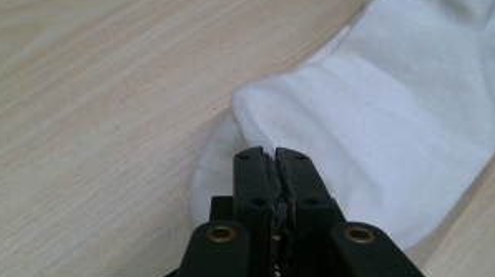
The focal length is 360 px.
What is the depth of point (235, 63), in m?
0.170
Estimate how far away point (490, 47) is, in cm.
16.0
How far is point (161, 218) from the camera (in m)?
0.133
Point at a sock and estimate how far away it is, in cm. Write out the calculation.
Pixel: (396, 106)
Opposite edges: (328, 45), (450, 209)
Size in the image = √((450 − 328)² + (209 − 45)²) = 204 px
Actual size ≈ 8.9 cm
Depth = focal length × actual size ÷ size in the image = 360 × 8.9 ÷ 204 = 15.7 cm
